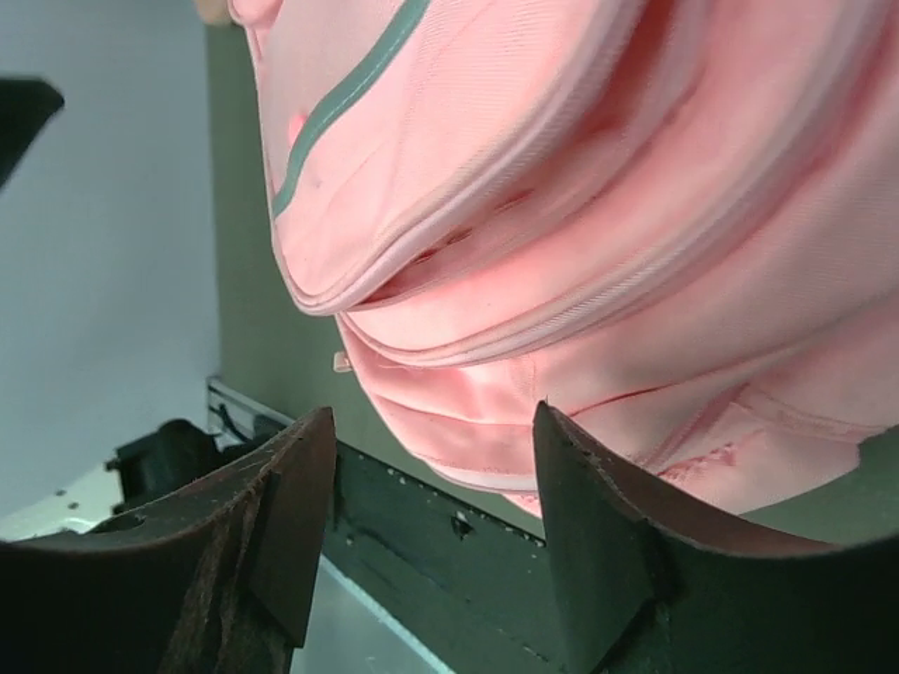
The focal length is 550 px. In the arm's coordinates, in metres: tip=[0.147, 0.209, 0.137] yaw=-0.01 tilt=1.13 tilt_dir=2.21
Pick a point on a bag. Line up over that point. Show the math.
Bag: at (615, 211)
Where the gripper would land: (552, 398)
Offset right in the image ≈ 0.031 m
Offset up in the image ≈ 0.054 m
Image right, in the arm's axes = (cos(yaw), sin(yaw)) = (cos(-0.01), sin(-0.01)) = (1.000, -0.010)
Image up, in the arm's axes = (-sin(yaw), cos(yaw)) = (0.010, 1.000)
Move = offset right × image right + offset up × image up = 0.031 × (1.000, -0.010) + 0.054 × (0.010, 1.000) = (0.032, 0.054) m
Goal = tip + move = (0.147, 0.209) + (0.032, 0.054) = (0.179, 0.263) m
Length of the move = √(0.032² + 0.054²) = 0.063 m
Lined up already (within 0.02 m)? 0.063 ≥ 0.02, so no
